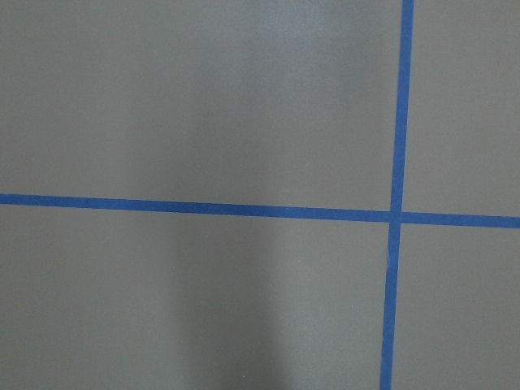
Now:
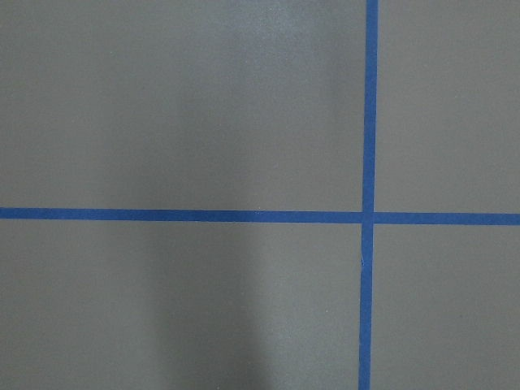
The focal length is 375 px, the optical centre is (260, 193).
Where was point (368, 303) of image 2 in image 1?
[392, 300]
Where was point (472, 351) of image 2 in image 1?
[494, 352]
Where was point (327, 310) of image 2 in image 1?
[352, 305]
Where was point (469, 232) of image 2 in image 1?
[495, 235]
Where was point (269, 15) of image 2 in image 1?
[306, 18]
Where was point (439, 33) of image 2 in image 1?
[472, 40]
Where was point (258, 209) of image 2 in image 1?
[289, 204]
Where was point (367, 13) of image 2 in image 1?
[402, 19]
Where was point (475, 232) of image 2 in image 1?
[501, 236]
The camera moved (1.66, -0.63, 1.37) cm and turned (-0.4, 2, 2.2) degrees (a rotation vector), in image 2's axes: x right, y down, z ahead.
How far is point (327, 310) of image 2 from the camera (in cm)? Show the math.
In image 1: (352, 305)
Lens distortion: small
Corrected for the turn = (352, 305) rotated by (0.4, -2, -2.2) degrees = (342, 298)
Disparity in x = 342 - 327 = 15 px
Pixels from centre = 342 - 260 = 82 px
Depth = (focal length * move right - pixels from centre * move ahead) / disparity = (375 * 1.66 - 82 * 1.37) / 15 = (622.5 - 112.34) / 15 = 510.16 / 15 = 34.0 cm
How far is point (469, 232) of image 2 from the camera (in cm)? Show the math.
In image 1: (495, 235)
Lens distortion: small
Corrected for the turn = (495, 235) rotated by (0.4, -2, -2.2) degrees = (478, 223)
Disparity in x = 478 - 469 = 9 px, too small to triangulate
Depth: about 32.5 cm
